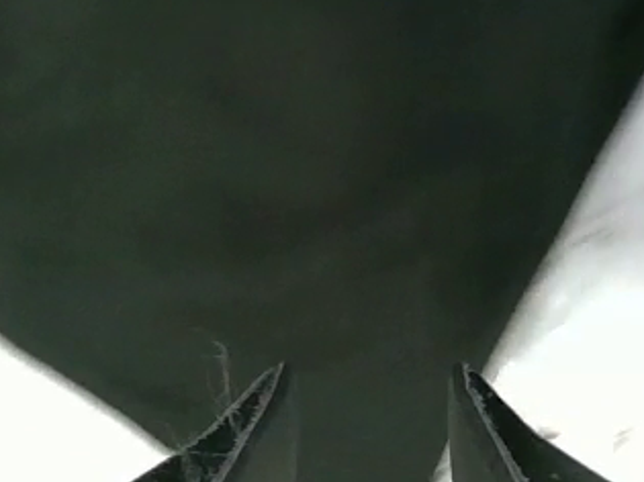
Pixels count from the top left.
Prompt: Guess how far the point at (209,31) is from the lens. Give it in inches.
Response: roughly 8.0 in

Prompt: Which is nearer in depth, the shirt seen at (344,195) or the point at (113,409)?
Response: the shirt seen at (344,195)

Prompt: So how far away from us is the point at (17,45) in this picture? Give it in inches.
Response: roughly 9.6 in

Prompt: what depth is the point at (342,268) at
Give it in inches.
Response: roughly 8.0 in

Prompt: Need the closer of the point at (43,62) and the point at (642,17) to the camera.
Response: the point at (642,17)

